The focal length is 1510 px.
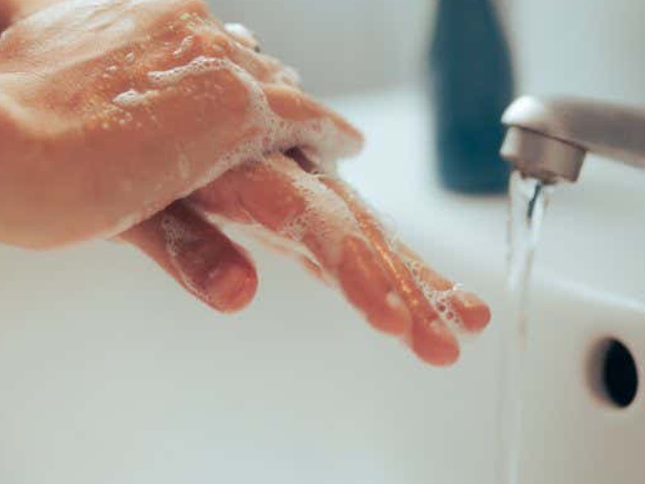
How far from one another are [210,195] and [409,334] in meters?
0.10

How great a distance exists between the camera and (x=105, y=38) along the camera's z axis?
1.80 ft

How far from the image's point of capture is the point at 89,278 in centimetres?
74

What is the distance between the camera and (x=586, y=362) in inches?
25.2

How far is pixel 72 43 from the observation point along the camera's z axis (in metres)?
0.55

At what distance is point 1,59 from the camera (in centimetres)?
56

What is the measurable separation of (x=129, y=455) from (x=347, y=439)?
0.34 ft

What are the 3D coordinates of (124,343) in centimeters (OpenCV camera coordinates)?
(-10, 5, 73)

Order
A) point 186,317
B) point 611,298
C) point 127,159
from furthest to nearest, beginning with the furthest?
point 186,317
point 611,298
point 127,159

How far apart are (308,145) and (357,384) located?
0.16 m

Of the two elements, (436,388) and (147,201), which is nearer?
(147,201)

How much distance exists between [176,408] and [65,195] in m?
0.25

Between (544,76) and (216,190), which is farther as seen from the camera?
(544,76)

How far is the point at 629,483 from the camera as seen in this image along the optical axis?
0.63 metres

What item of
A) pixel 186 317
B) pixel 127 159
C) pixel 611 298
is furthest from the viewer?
pixel 186 317

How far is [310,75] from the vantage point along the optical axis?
1066 millimetres

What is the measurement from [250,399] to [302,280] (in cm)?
6

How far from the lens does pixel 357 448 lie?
715mm

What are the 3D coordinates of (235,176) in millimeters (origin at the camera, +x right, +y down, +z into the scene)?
(-32, -24, 563)

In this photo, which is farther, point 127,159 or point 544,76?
point 544,76

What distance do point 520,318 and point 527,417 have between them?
0.07 m

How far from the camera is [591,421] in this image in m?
0.64

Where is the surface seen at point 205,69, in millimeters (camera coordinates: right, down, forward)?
(-42, -63, 547)
